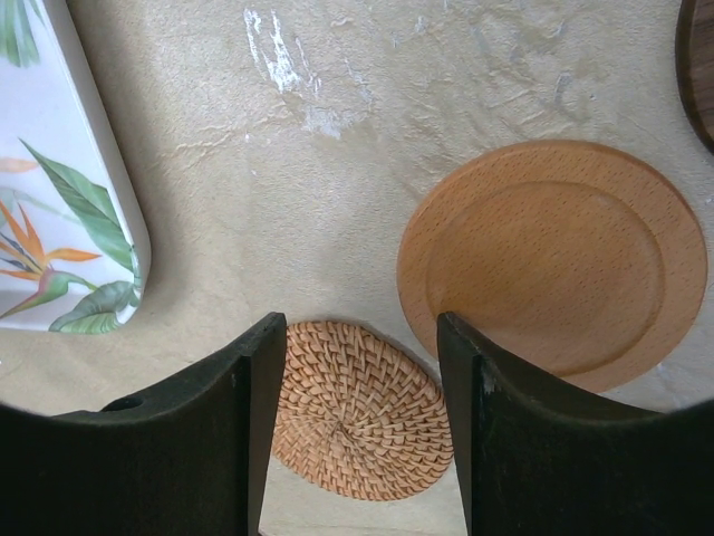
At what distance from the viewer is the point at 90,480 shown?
0.162 ft

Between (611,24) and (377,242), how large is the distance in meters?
0.089

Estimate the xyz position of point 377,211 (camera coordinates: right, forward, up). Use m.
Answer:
(0.004, 0.148, 0.021)

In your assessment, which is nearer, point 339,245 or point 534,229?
point 534,229

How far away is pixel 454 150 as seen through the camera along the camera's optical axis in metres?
0.132

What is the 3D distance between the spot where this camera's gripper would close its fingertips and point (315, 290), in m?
0.029

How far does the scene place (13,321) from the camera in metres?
0.204

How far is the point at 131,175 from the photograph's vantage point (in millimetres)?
170

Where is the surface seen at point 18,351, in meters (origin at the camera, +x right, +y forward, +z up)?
(-0.201, 0.251, -0.045)

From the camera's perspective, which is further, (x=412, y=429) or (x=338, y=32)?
(x=412, y=429)

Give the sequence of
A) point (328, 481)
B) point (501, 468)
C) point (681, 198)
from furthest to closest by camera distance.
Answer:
point (328, 481) → point (681, 198) → point (501, 468)

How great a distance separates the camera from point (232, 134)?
15.0 cm

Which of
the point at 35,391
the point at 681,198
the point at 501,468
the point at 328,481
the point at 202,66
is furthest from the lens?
the point at 35,391

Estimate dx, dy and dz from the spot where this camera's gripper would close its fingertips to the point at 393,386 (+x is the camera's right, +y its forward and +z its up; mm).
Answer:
(13, 24, -29)

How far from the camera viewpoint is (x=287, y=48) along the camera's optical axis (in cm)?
13.2

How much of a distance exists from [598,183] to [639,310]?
43mm

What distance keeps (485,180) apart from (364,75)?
0.047 meters

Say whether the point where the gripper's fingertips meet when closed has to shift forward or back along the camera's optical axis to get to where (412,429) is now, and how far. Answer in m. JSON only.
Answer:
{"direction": "forward", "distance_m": 0.032}

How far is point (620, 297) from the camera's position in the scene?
0.131m

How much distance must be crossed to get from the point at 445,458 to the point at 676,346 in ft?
0.320

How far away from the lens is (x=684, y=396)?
0.146m

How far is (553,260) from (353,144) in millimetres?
72

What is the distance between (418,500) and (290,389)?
8.5 cm

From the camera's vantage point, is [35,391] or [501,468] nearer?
[501,468]

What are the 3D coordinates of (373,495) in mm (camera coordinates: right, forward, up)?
(4, 209, -106)

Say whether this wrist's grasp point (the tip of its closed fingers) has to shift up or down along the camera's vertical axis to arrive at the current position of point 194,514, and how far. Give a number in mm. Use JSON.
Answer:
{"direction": "down", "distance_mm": 25}

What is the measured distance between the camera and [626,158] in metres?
0.115
